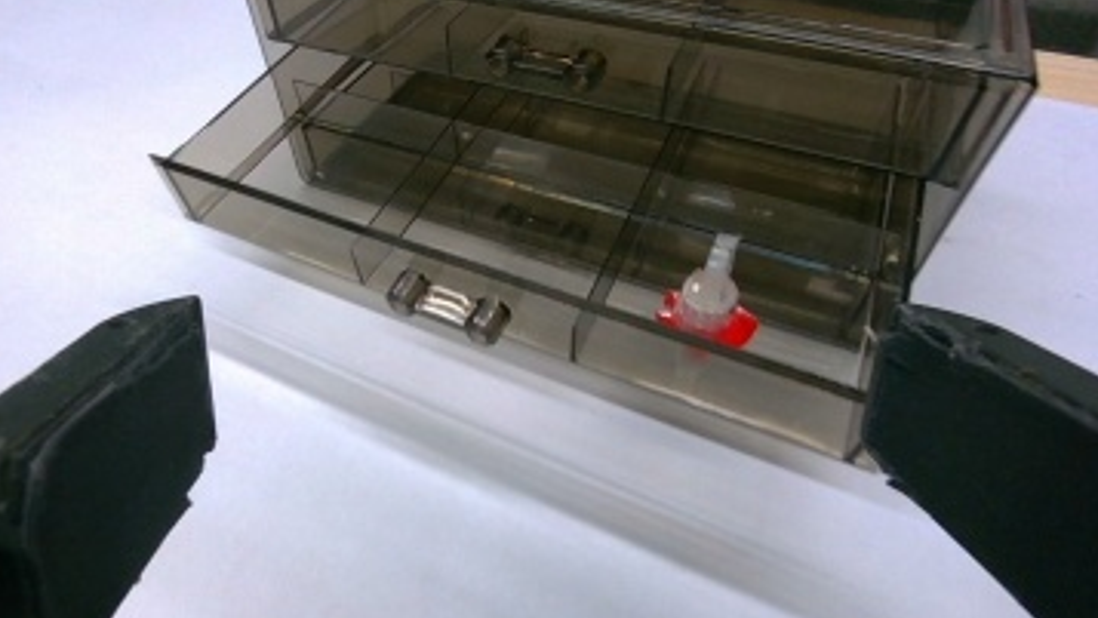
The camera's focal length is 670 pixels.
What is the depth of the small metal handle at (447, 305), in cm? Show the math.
Physical size ≈ 3.2 cm
Edge pixels: (396, 286), (502, 326)
Size in pixels = sqrt((502 - 396)^2 + (326 - 286)^2) = 113 px
Distance = focal length * physical size / size in pixels = 670 * 3.2 / 113 = 19.0 cm
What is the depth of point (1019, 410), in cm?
6.7
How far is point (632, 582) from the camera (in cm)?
17.9
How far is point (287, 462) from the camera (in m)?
0.209
